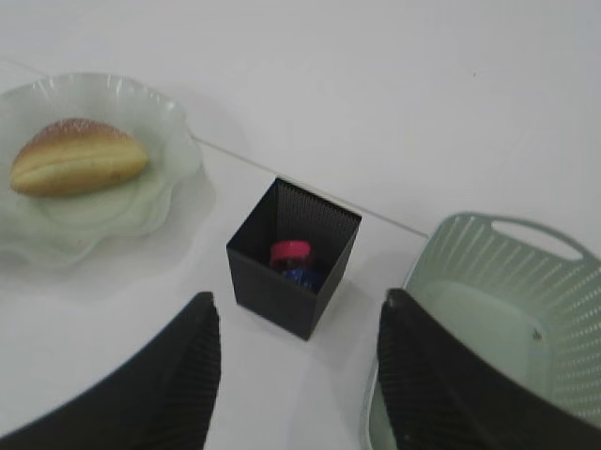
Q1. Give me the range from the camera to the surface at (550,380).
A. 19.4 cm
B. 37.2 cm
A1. B

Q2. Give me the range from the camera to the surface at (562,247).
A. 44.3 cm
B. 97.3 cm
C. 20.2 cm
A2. A

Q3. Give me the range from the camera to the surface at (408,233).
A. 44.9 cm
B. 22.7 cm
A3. A

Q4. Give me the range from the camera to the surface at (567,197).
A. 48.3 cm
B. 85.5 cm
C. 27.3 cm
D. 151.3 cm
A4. A

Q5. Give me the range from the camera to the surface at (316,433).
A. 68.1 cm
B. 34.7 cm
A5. B

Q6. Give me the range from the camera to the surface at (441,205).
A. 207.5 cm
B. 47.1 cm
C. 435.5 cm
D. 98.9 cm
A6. B

